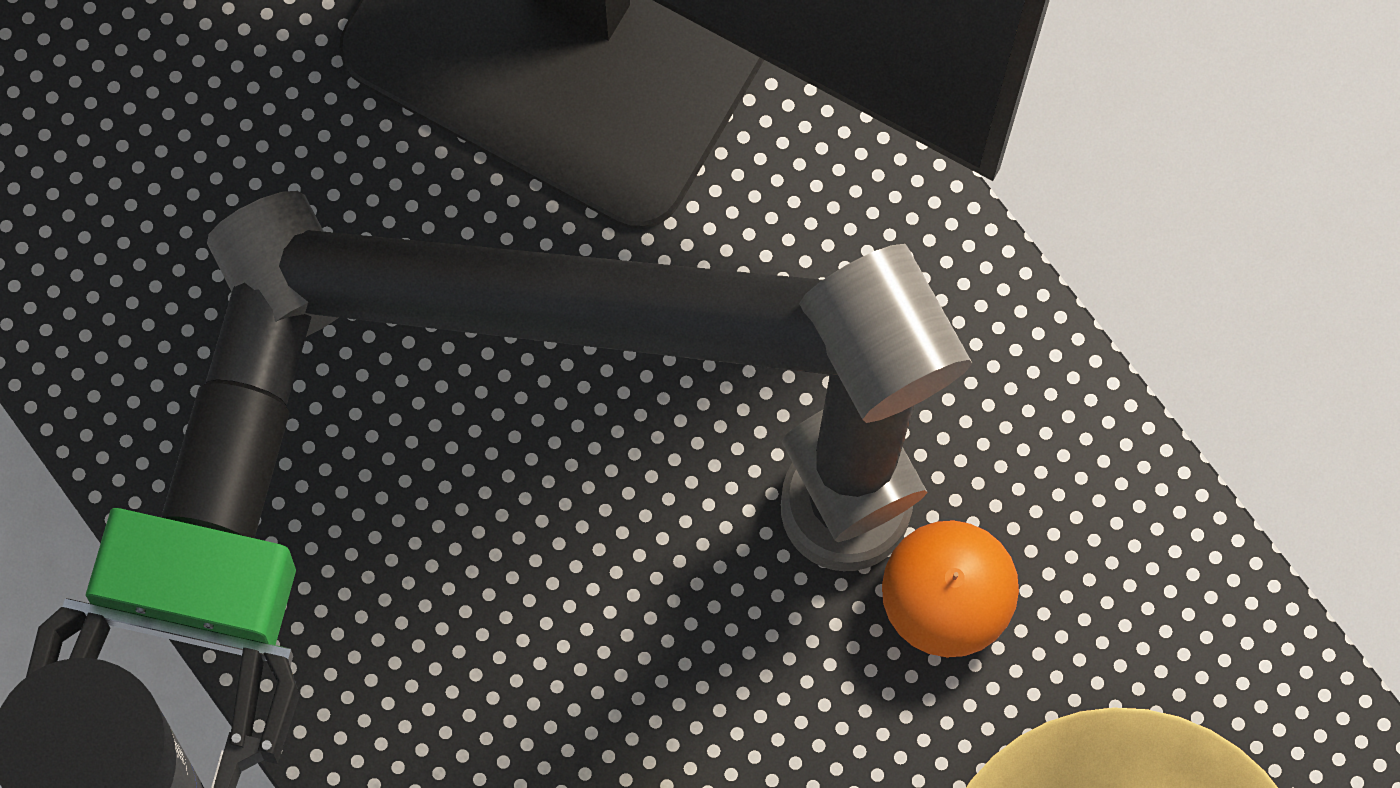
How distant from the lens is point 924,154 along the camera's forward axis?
6.308ft

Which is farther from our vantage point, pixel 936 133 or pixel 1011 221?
pixel 1011 221

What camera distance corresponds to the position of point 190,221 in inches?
75.34

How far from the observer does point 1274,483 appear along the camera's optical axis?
101.07 inches

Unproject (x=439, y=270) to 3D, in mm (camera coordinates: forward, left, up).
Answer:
(1619, 126, 60)

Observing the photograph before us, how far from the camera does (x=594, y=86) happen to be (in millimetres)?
1922

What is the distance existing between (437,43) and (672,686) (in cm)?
39.5

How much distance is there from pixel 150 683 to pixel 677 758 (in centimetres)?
79.8

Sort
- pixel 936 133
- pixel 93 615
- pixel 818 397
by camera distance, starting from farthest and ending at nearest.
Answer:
pixel 818 397 > pixel 936 133 > pixel 93 615

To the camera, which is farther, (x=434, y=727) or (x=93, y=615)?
(x=434, y=727)

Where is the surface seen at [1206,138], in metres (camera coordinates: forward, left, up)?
(2.630, -0.397, 0.200)

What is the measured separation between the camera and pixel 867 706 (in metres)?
1.850

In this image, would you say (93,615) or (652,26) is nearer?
(93,615)

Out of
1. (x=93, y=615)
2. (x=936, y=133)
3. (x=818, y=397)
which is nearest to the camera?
(x=93, y=615)

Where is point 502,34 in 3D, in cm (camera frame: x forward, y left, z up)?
(192.9, 11.4, 20.7)

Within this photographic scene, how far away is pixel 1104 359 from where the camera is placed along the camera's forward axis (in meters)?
1.895

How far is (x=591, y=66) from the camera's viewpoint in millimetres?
1924

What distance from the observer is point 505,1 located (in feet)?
6.343

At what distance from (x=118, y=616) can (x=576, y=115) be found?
17.39 inches

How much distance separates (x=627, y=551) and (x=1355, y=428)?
89.4 cm

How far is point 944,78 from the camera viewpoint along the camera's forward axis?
1.654m

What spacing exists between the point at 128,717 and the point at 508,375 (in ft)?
1.532

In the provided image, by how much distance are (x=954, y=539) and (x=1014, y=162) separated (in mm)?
866
